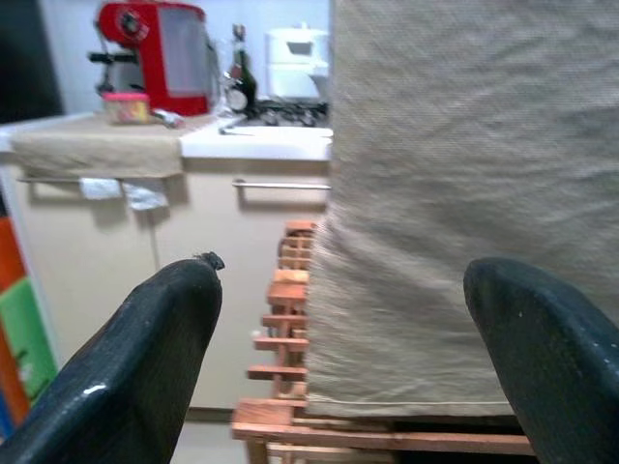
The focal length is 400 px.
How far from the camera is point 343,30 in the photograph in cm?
21.2

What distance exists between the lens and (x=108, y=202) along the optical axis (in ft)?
2.649

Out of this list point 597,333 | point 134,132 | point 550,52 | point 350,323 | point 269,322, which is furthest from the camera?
point 134,132

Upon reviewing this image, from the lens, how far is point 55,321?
36.12 inches

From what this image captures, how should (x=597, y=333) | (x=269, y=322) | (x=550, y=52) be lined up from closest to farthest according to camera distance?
1. (x=597, y=333)
2. (x=550, y=52)
3. (x=269, y=322)

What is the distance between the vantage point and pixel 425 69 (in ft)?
0.696

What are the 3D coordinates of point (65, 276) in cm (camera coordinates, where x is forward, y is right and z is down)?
(87.5, -55.9, 9.6)

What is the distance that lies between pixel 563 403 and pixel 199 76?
3.515 ft

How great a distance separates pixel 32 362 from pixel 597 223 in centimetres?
109.3

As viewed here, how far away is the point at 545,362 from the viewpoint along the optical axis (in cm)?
7.0

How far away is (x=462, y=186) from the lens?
23.3 centimetres

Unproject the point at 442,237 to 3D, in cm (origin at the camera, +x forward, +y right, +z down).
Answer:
(24.9, 8.1, 0.2)

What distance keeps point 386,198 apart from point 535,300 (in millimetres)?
174

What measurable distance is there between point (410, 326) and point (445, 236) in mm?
71

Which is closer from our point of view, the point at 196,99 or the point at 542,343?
the point at 542,343

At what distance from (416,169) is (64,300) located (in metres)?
0.938

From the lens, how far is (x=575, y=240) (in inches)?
9.45

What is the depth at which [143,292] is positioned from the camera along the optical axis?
0.074m

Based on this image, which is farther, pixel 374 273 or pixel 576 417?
pixel 374 273

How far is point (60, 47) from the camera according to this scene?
1029 millimetres

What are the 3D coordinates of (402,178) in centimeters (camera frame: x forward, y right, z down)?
(23.7, 5.3, -3.4)

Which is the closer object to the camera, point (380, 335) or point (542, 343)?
point (542, 343)

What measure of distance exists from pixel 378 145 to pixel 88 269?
843 mm
